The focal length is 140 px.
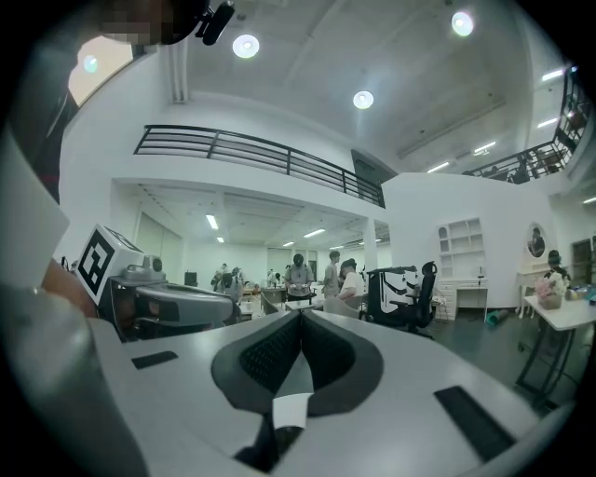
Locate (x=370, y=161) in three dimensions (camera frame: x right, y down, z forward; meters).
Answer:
(3.320, -3.734, 5.746)

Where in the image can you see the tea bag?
(291, 408)

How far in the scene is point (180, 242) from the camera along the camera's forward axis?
5095mm

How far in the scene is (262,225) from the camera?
15.308ft

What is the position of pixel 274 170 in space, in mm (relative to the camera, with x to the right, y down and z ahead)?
(-542, -1490, 2764)

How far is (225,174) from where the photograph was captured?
2.143 metres

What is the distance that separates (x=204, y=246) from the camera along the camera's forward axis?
600.7 cm

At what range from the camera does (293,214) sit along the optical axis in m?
3.864

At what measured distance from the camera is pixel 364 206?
3.454 meters

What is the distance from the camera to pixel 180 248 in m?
5.128

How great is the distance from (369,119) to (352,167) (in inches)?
86.36

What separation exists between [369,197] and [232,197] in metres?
3.891

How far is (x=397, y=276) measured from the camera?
2.406m

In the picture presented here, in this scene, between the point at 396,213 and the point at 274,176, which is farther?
the point at 396,213

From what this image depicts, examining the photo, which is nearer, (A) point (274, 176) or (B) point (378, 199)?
(A) point (274, 176)

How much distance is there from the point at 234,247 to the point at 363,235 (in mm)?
5862

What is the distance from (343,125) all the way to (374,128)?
4.969 feet
